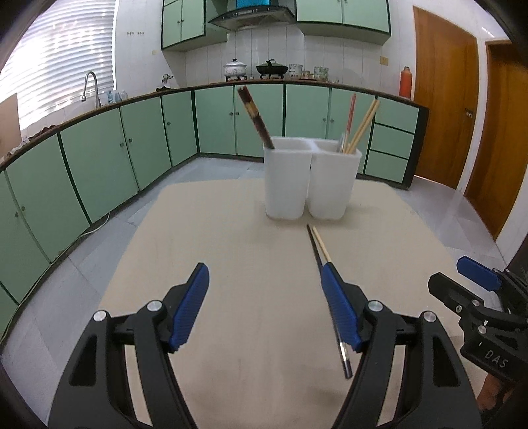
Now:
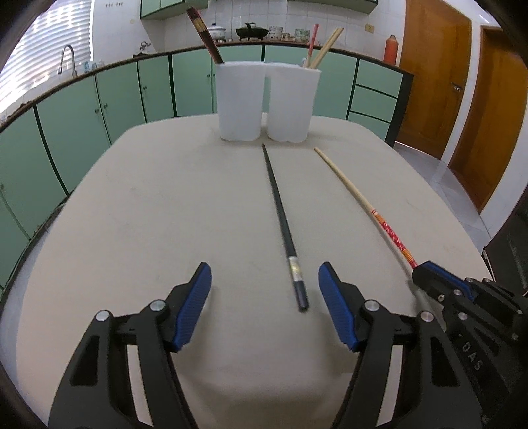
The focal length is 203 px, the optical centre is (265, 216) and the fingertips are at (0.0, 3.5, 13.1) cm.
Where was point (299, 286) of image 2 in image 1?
[347, 362]
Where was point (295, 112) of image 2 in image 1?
[336, 193]
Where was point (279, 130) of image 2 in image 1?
[321, 208]
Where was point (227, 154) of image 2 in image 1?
[275, 235]
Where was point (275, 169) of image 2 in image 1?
[322, 254]
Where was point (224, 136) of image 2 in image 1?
[270, 214]
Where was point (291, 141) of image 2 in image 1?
[331, 218]
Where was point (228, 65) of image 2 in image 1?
[278, 151]
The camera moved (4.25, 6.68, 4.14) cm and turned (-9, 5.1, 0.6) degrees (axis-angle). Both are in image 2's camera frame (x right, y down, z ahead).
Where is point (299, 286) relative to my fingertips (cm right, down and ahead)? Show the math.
Same point in image 1: (347, 362)
Lens distortion: too large to triangulate
Depth by eye ~ 13.0 cm
Right of the camera ~ 2.3 cm
Down from the camera ~ 4.7 cm
Offset = (right, down, depth) - fingertips = (2.3, 4.7, 13.0) - (0.0, 3.5, 13.1) = (2.3, 1.2, -0.1) cm
Is that point where the fingertips would close? maybe
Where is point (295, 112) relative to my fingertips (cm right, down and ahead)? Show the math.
Same point in image 1: (336, 193)
Lens distortion: too large to triangulate
Depth by eye ~ 26.7 cm
Right of the camera ~ 4.3 cm
Down from the camera ~ -15.2 cm
Offset = (right, down, depth) - fingertips = (4.3, -15.2, 26.7) - (0.0, 3.5, 13.1) = (4.3, -18.7, 13.6) cm
Is that point where the fingertips would close? no
